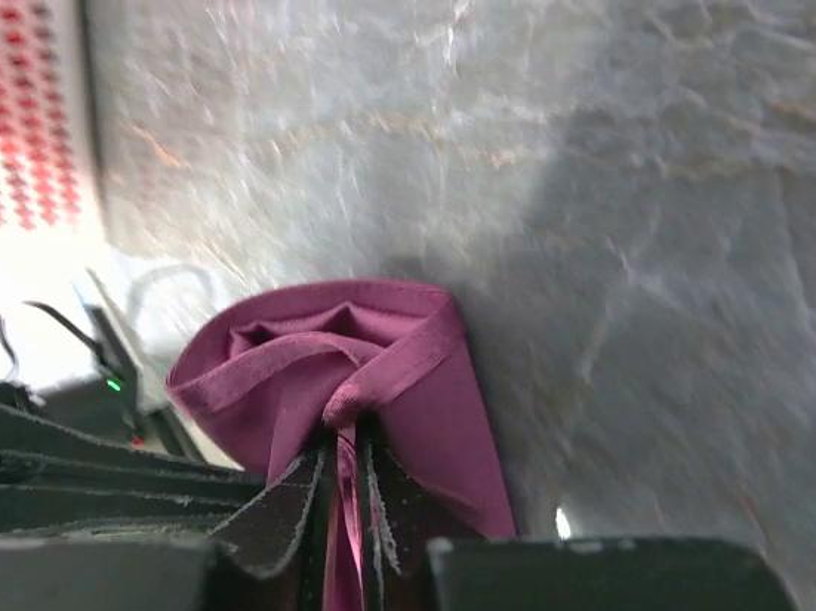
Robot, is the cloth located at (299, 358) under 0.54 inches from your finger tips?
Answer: no
